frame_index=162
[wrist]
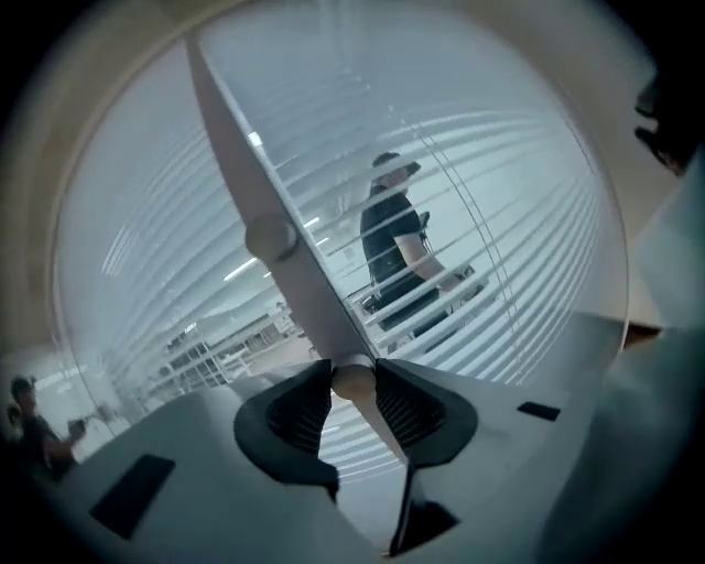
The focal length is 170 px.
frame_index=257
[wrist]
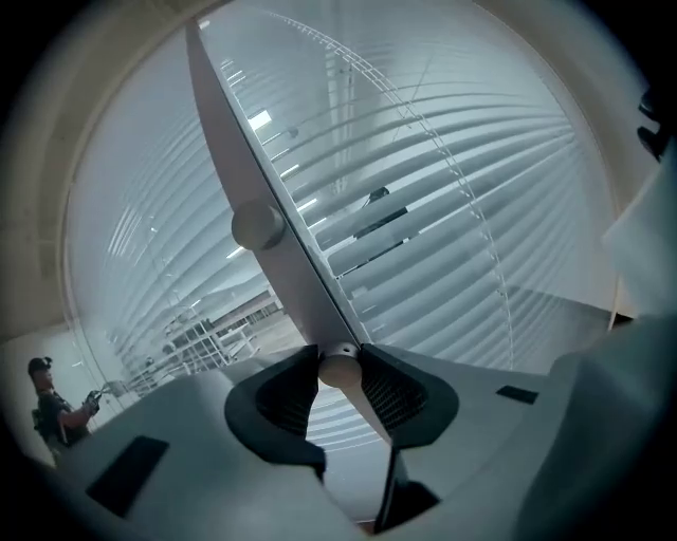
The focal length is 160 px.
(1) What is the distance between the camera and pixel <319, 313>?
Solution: 101 millimetres
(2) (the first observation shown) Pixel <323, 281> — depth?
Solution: 101 millimetres
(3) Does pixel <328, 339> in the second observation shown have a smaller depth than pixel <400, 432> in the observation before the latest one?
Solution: no
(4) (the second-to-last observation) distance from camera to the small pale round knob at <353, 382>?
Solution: 88 millimetres
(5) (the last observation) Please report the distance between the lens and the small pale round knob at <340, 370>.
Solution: 90 millimetres
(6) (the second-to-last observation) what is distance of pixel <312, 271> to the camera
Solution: 99 millimetres
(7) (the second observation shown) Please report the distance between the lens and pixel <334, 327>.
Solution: 101 millimetres
